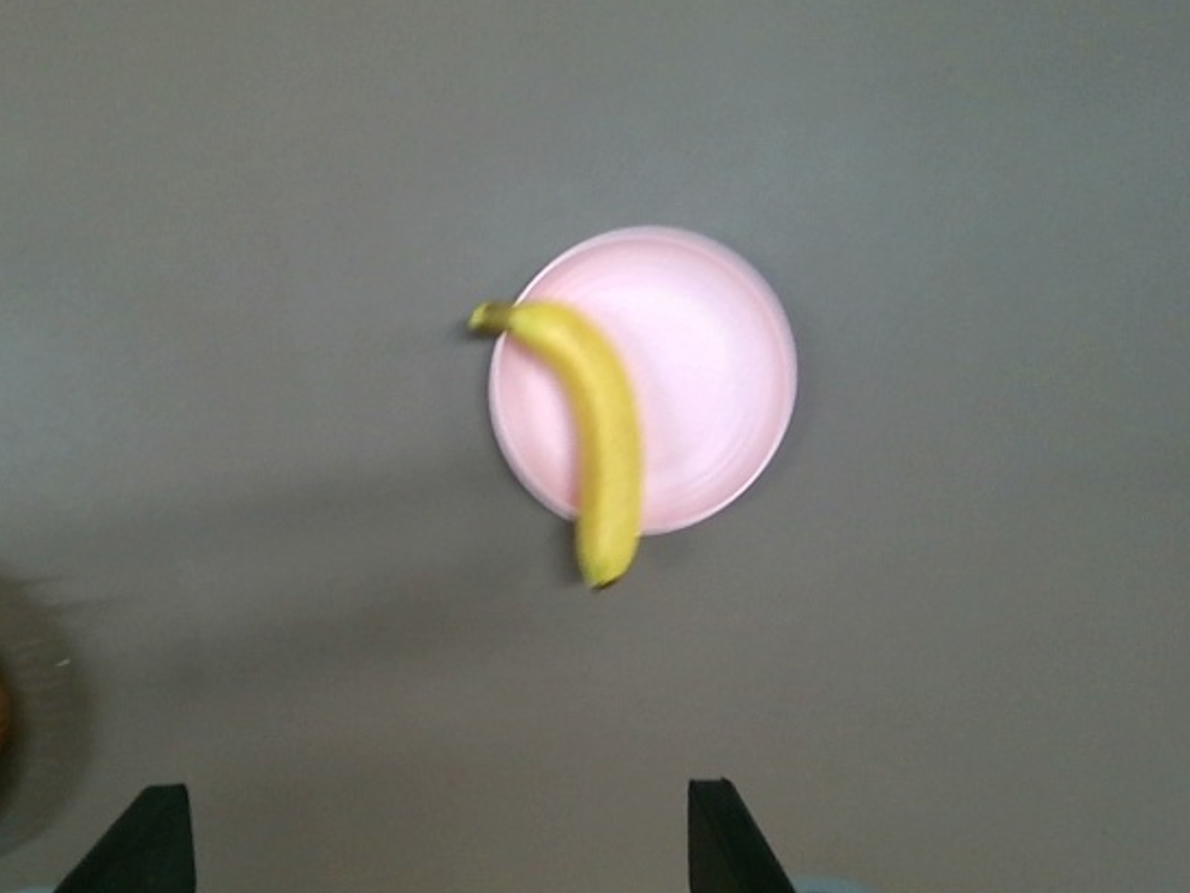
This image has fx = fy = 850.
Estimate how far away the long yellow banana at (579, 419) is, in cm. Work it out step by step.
True span ≈ 17.1 cm
Endpoints: (527, 303), (637, 546)
Apparent span = √((637 - 527)² + (546 - 303)²) = 267 px
Depth = focal length · true span / apparent span = 850 · 17.1 / 267 = 54.4 cm
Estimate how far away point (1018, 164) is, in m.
0.542
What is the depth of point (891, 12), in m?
0.530
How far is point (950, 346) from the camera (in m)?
0.563
